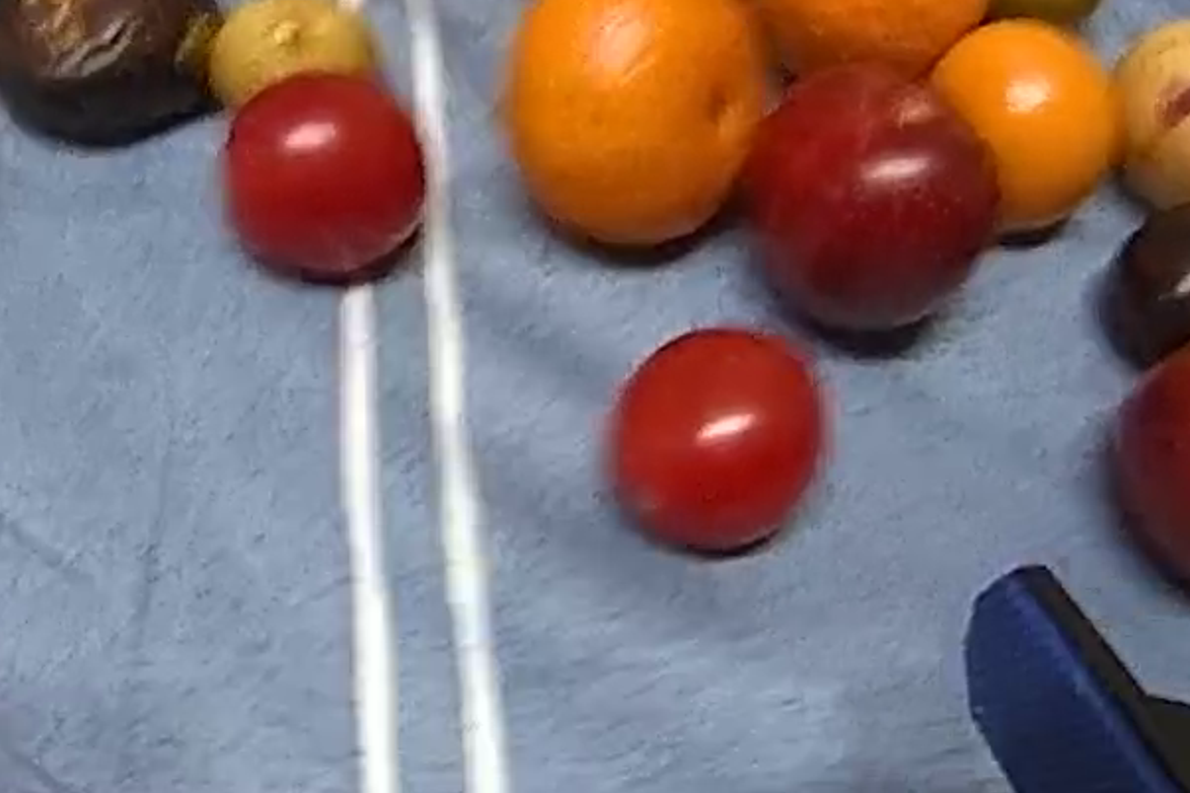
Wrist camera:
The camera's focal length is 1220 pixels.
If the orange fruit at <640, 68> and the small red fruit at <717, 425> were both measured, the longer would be the orange fruit.
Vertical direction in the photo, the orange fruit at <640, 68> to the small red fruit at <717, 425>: down.
